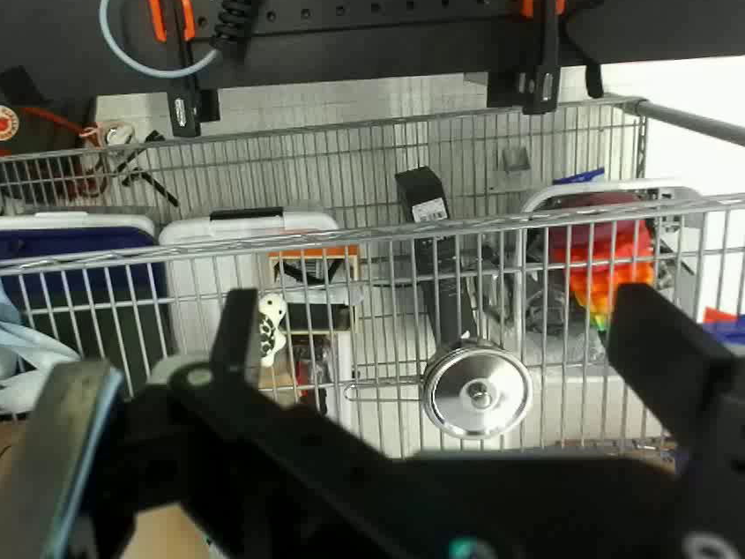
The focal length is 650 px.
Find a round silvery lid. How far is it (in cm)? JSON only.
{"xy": [476, 392], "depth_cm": 61.4}
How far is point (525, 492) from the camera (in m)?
0.089
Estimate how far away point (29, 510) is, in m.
0.083
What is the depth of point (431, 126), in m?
1.247
